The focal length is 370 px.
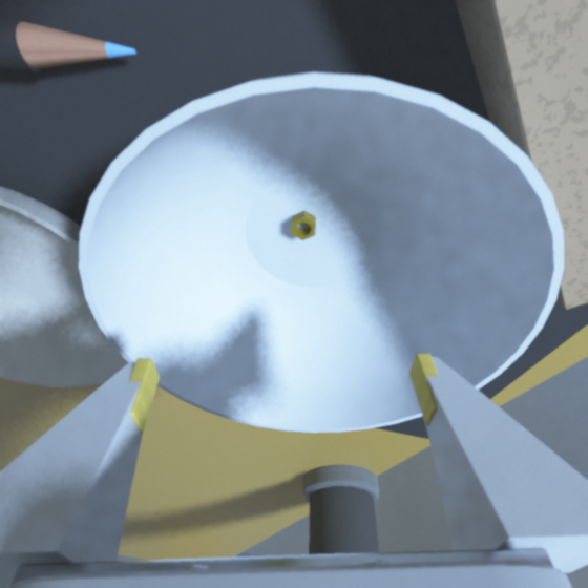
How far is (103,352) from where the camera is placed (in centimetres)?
24.8

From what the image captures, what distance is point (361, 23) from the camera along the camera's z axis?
0.14 metres

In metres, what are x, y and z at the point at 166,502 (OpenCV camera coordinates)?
(-0.183, 0.300, 0.526)

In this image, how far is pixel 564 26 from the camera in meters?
0.11

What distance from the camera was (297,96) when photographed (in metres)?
0.12

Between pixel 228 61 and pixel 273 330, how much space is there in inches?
5.72

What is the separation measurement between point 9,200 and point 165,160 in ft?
0.25

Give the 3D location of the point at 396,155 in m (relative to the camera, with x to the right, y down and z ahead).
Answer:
(0.044, -0.060, 0.159)

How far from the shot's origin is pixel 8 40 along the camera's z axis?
134 millimetres

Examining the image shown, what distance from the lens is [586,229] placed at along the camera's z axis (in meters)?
0.15

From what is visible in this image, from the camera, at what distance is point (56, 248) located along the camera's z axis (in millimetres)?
215

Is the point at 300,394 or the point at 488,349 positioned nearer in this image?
the point at 488,349

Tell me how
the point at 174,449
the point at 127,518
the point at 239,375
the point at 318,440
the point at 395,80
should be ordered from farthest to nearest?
the point at 127,518, the point at 174,449, the point at 318,440, the point at 239,375, the point at 395,80

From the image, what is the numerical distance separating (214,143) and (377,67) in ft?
0.24

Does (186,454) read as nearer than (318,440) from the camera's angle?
No

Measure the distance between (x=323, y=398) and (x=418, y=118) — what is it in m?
0.16

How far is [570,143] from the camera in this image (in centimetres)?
12.8
